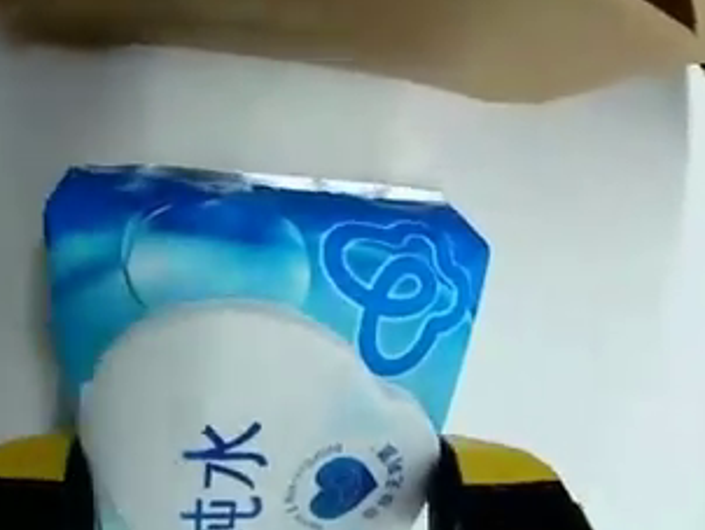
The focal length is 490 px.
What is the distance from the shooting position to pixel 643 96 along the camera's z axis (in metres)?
0.201

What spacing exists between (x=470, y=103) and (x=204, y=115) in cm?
9.3

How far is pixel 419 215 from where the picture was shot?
0.336ft

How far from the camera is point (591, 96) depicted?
0.188 m

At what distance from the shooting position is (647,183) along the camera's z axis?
0.208m

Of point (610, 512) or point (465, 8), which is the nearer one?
point (465, 8)

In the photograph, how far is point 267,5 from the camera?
3.82 inches

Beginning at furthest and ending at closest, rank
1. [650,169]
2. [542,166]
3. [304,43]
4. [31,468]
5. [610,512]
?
[610,512]
[650,169]
[542,166]
[304,43]
[31,468]

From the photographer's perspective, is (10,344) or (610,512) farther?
(610,512)

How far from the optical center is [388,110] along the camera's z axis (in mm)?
157

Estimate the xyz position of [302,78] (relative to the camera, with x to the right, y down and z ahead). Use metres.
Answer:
(-0.014, -0.058, 0.146)

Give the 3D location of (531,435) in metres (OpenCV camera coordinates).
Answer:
(0.083, 0.077, 0.204)

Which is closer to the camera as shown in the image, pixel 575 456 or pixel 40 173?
pixel 40 173

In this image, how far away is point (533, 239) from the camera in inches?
7.28

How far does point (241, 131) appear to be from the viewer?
14.2 cm

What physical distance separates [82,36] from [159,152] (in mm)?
44

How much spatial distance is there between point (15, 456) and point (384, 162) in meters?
0.133

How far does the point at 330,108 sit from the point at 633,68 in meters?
0.093

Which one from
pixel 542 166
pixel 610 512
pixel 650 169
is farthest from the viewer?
pixel 610 512

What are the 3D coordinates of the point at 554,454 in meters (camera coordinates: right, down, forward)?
(0.101, 0.091, 0.213)

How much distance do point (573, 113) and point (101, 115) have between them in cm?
17.8

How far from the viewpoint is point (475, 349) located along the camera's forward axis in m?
0.183

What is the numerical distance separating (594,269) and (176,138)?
17.7 cm
